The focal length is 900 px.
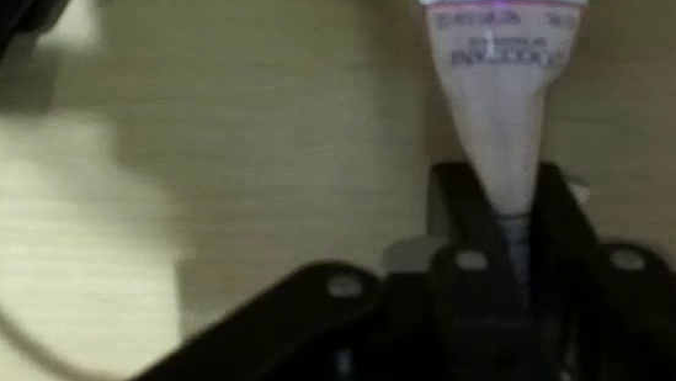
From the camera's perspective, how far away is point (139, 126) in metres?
0.183

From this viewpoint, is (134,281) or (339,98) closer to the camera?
(339,98)

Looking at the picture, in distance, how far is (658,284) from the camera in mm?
124

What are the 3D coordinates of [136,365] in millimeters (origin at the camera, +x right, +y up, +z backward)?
(-48, -41, -216)

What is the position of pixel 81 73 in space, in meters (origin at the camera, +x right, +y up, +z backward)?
(-0.051, 0.023, -0.177)

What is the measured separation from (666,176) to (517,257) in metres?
0.047

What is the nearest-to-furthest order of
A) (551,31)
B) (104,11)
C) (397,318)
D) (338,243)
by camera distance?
(397,318) < (551,31) < (104,11) < (338,243)

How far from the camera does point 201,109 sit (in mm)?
181

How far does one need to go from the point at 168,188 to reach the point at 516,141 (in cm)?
7.5

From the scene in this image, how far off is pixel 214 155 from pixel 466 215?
0.062 metres

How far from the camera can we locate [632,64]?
173 millimetres

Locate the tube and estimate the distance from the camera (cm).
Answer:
[504, 73], 15.3 cm

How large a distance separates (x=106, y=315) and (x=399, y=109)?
84 mm

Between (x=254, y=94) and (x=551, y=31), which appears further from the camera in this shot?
(x=254, y=94)

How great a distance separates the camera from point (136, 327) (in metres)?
0.210

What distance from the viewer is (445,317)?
0.111 m

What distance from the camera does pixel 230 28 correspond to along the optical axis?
0.563 ft

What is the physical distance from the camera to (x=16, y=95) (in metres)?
0.180
